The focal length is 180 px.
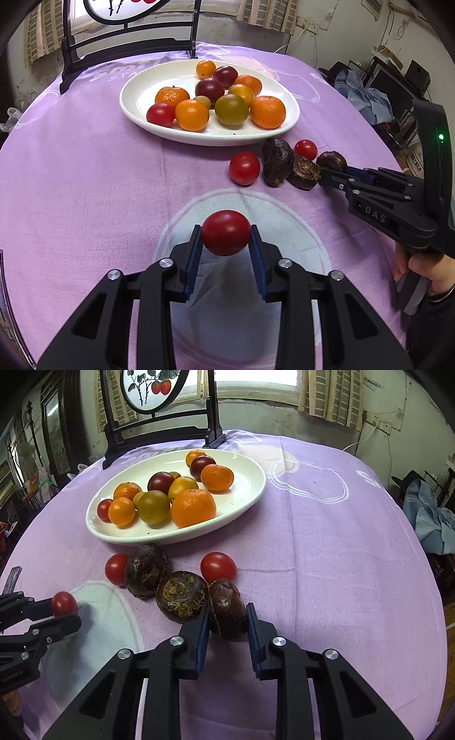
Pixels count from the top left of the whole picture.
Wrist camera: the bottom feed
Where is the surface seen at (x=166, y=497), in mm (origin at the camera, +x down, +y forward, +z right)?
(-72, 173, -68)

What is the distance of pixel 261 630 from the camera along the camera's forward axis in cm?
9.2

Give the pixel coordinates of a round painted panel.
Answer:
[153, 388]

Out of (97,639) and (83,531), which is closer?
(97,639)

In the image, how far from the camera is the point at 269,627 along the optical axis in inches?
3.70

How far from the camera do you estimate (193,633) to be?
0.088 metres

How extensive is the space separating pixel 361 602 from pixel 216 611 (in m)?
0.136

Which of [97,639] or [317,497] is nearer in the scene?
[97,639]

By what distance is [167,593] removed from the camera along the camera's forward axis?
0.124 m

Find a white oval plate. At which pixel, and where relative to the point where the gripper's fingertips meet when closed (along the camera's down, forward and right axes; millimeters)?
[244,484], offset (-148, 99, 22)

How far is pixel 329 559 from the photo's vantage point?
6.26 inches

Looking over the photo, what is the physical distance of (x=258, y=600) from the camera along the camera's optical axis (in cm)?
14.1

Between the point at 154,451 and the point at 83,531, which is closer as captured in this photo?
the point at 83,531

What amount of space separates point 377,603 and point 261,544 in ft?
0.455

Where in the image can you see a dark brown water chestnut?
[226,602]

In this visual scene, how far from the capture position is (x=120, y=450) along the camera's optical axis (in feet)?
1.319

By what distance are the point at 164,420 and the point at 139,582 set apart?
3.921ft

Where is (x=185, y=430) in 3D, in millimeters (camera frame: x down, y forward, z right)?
(-345, 348, -110)

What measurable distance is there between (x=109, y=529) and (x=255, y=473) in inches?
8.27

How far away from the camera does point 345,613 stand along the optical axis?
4.92 inches
